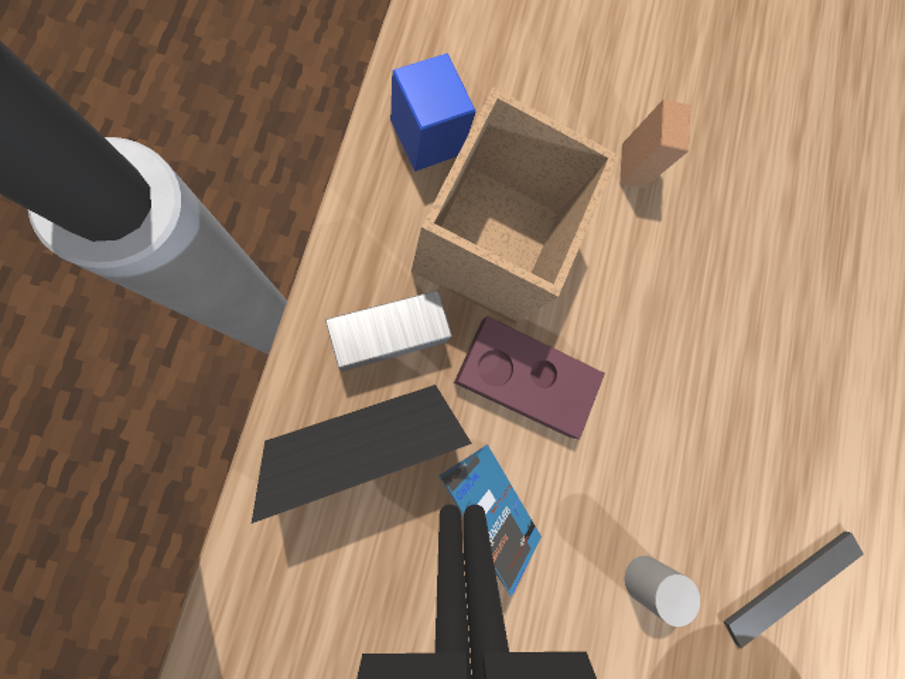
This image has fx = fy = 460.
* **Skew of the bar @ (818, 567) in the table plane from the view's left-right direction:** 28°
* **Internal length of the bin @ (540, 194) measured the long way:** 90 millimeters
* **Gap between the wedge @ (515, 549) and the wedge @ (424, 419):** 18 millimeters
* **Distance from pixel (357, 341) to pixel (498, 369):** 102 millimeters
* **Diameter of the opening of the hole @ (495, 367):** 26 millimeters
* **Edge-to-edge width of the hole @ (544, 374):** 20 millimeters
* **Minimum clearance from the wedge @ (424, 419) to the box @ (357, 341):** 27 millimeters
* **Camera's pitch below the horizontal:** 78°
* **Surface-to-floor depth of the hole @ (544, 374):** 7 millimeters
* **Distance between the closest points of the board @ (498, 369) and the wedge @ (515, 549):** 30 millimeters
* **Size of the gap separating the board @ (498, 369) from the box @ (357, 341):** 18 millimeters
